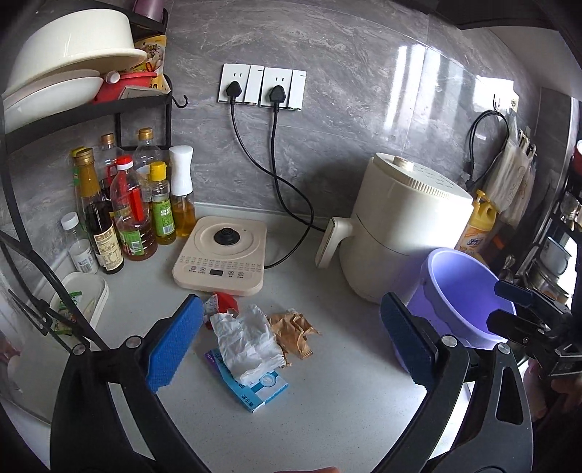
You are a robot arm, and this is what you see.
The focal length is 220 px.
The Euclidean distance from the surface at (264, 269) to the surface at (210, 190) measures 240 millimeters.
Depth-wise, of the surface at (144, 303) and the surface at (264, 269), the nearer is the surface at (144, 303).
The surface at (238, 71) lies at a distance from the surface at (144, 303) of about 484 millimeters.
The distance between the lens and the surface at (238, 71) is 363 millimeters.
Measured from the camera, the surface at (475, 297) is 301 millimeters away.
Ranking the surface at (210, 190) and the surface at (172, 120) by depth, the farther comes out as the surface at (210, 190).
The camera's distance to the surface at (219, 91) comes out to 390 millimeters.
